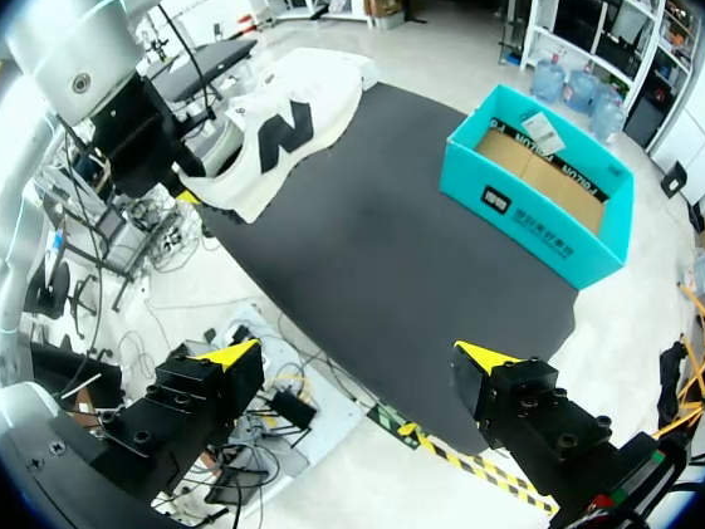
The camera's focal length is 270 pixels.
What's nearer the camera in this picture, the shoe at (289, 131) or the teal shoebox at (547, 201)?
A) the teal shoebox
B) the shoe
B
Find the depth of the spot at (368, 33).
A) 5.155 metres
B) 10.934 metres
C) 23.193 metres
D) 2.430 metres
D
is the spot at (400, 209) closer than 0.3 metres to the camera
A) Yes
B) No
B
Depth estimate for the spot at (392, 303), please.
A) 0.958 metres
B) 0.490 metres
C) 1.871 metres
B
Has the spot at (361, 409) got more than 0.53 metres of space between it and the camera?
A) Yes
B) No
A
